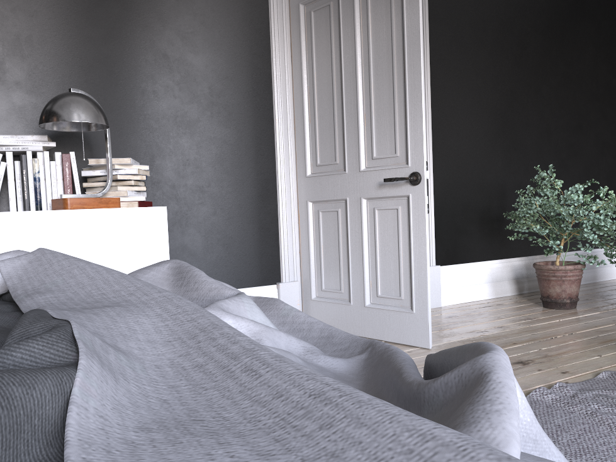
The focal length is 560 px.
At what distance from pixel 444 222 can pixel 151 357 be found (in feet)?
13.9

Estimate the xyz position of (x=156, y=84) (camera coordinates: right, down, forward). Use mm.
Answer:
(-934, -908, 3468)

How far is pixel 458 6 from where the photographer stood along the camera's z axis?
464 centimetres

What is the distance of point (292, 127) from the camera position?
392 cm

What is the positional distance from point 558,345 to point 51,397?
332cm

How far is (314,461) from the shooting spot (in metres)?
0.32

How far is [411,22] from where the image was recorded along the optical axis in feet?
10.4

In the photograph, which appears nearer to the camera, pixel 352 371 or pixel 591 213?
pixel 352 371

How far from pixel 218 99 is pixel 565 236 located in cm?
278

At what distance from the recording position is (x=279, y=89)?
12.6 ft

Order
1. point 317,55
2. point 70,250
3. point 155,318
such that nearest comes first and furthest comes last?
point 155,318 → point 70,250 → point 317,55

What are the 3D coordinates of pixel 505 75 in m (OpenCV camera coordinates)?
(1.73, -1.36, 4.92)

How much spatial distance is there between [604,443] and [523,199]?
110 inches

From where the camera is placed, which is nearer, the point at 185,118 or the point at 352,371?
the point at 352,371

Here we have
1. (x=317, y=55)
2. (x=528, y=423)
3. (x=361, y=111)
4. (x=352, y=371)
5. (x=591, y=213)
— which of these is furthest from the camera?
(x=591, y=213)

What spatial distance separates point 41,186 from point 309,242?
1732 mm

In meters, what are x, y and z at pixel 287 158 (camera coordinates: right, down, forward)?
(-0.14, -0.51, 3.90)

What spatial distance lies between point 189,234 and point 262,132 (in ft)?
2.82

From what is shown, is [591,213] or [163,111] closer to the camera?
[163,111]

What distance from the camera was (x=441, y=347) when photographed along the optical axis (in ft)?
10.7

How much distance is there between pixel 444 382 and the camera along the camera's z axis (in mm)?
476

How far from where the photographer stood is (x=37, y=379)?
344mm

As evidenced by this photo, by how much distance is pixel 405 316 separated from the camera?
332cm
